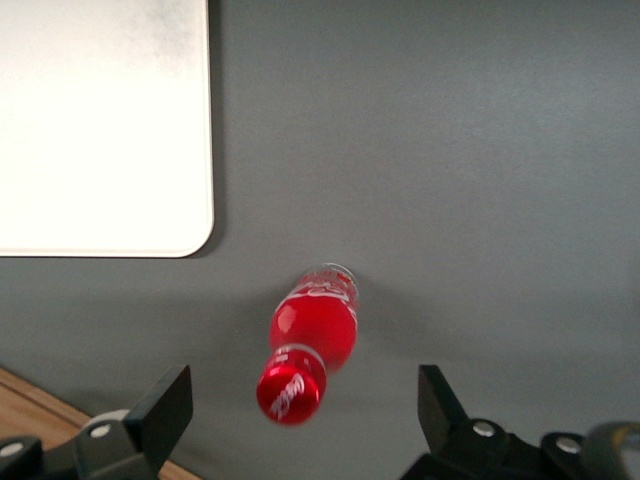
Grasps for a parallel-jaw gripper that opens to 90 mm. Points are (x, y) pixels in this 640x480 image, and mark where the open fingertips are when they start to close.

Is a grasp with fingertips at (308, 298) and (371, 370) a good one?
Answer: No

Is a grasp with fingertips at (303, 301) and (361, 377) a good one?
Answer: No

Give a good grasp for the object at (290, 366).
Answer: [[248, 345], [349, 381]]

